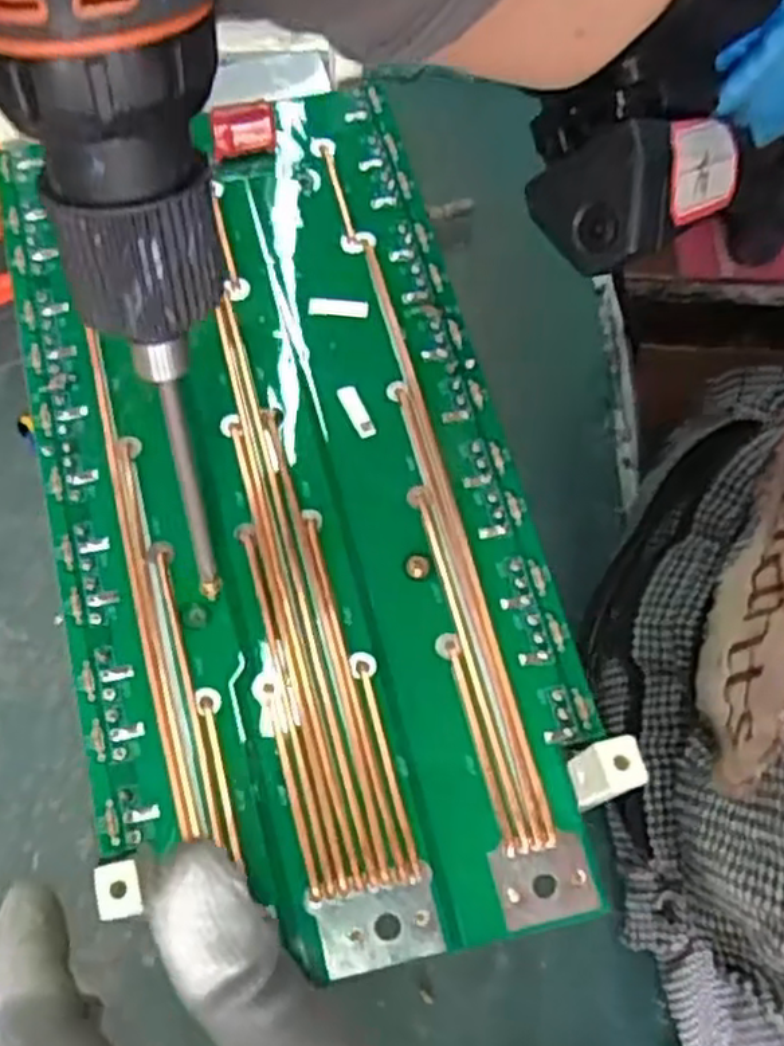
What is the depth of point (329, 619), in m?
0.268
